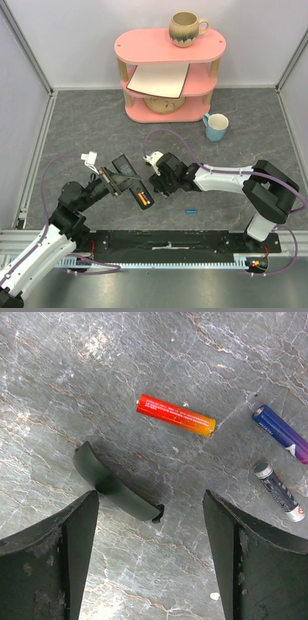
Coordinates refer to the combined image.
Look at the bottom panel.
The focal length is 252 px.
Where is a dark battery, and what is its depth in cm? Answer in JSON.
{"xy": [278, 491], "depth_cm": 14.5}
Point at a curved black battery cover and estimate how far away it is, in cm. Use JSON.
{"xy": [115, 484], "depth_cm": 14.0}
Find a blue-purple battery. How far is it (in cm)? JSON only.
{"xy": [285, 434], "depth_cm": 13.6}
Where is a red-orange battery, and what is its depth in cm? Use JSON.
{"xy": [175, 414], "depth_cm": 13.2}
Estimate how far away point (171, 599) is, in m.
0.179
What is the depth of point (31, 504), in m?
0.157
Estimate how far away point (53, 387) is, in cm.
13.7
